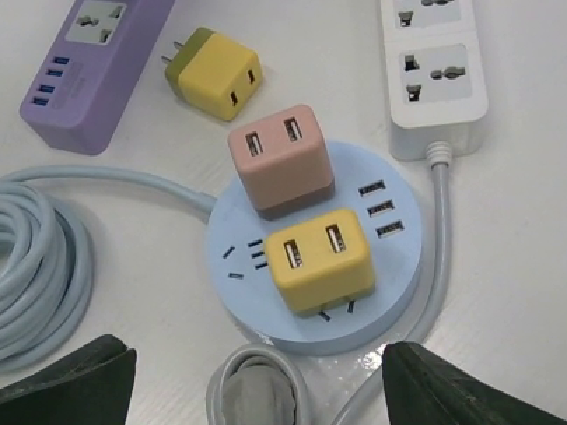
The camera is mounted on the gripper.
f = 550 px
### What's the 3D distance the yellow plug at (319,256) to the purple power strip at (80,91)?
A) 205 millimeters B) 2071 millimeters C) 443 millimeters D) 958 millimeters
A)

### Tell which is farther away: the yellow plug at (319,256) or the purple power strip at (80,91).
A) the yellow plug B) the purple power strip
B)

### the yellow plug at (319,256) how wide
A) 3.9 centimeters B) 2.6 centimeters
A)

